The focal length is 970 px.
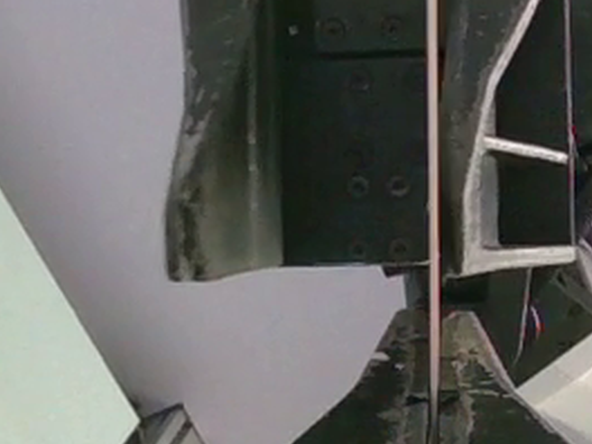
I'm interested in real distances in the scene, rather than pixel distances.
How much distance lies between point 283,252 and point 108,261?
0.609 m

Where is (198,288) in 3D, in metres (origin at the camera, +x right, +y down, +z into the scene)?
(-0.076, 0.054, 0.816)

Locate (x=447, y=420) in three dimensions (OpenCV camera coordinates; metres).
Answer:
(0.016, 0.021, 0.100)

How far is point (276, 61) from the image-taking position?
0.741ft

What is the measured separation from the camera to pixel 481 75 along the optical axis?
0.174 metres

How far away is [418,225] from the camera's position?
0.226 metres

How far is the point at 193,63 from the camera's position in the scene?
0.192m

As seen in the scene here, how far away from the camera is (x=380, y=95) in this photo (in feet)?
0.751

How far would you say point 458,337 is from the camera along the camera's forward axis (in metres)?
0.134

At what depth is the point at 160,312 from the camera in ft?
2.716

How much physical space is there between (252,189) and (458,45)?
5.0cm

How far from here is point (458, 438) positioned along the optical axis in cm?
9.4

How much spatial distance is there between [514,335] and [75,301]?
0.569 m

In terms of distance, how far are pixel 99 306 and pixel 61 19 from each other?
23.4 centimetres

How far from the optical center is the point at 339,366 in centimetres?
81.7

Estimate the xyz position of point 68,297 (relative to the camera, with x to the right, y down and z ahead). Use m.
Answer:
(-0.182, 0.062, 0.833)
